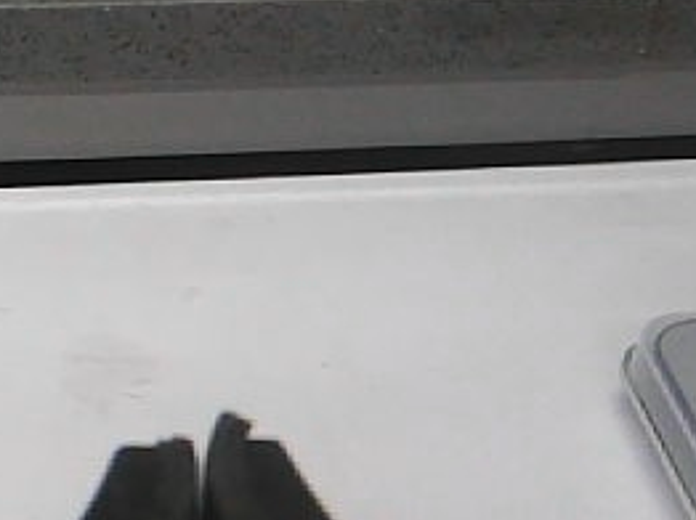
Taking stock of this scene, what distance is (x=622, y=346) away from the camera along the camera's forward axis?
21.57 inches

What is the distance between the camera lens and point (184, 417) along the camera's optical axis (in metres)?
0.490

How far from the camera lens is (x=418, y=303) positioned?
55.7cm

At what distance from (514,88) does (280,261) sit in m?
0.145

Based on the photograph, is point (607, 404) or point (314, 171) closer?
point (607, 404)

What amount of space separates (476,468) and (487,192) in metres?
0.180

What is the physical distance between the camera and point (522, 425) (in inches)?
19.88

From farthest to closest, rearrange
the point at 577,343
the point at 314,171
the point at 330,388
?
1. the point at 314,171
2. the point at 577,343
3. the point at 330,388

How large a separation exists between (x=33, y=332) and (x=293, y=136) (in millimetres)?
168

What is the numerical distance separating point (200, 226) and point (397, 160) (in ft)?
0.365

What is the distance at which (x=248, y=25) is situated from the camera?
1.846 feet

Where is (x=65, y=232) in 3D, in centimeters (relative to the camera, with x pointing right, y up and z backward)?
(-12.7, 1.2, -57.4)

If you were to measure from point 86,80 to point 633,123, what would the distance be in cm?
26.9

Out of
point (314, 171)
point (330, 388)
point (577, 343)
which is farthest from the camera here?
point (314, 171)

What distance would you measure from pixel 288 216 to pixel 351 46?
83 millimetres

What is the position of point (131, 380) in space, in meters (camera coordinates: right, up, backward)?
(-0.084, -0.047, -0.503)

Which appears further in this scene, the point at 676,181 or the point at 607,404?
the point at 676,181

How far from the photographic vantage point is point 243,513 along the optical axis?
0.104m

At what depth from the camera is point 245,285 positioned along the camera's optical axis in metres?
0.556

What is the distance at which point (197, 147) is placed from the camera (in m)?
0.614

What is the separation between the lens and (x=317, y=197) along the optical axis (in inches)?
24.17

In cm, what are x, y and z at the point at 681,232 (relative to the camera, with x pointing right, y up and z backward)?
(15.0, 1.3, -61.5)
